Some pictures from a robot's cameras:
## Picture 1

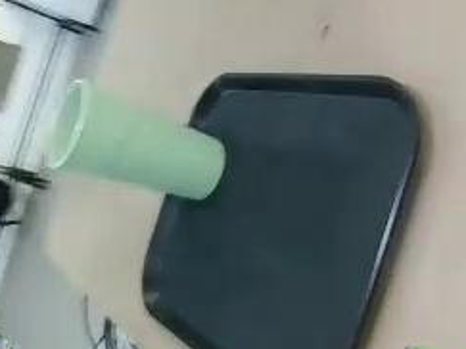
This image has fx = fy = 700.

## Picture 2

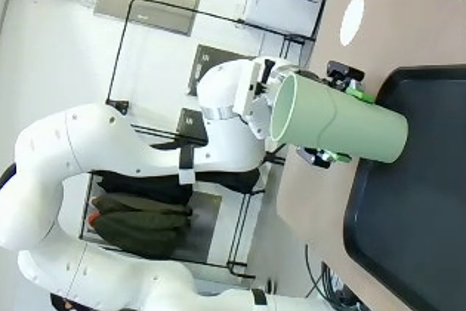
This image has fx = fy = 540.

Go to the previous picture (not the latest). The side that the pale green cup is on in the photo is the left.
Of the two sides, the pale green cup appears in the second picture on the right.
